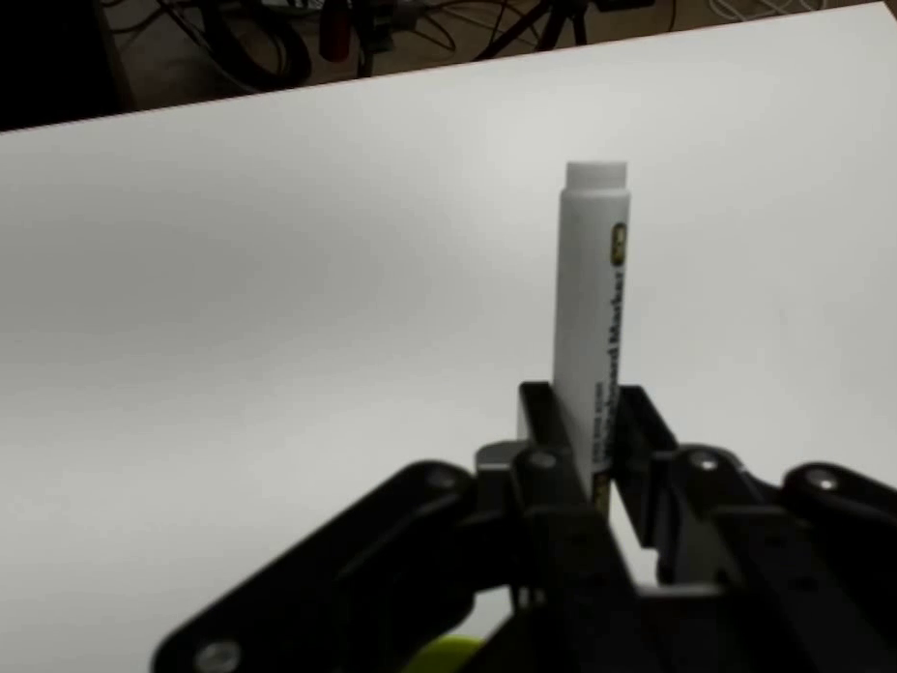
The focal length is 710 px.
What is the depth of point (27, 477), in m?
0.339
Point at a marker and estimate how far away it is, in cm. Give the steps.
Pixel: (594, 201)
Edges: (555, 334), (619, 338)
Apparent span = √((619 − 555)² + (338 − 334)²) = 64 px
Physical span ≈ 1.4 cm
Depth = focal length × physical span / apparent span = 710 × 1.4 / 64 = 15.5 cm
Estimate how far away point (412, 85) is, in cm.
47.0
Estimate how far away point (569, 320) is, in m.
0.155
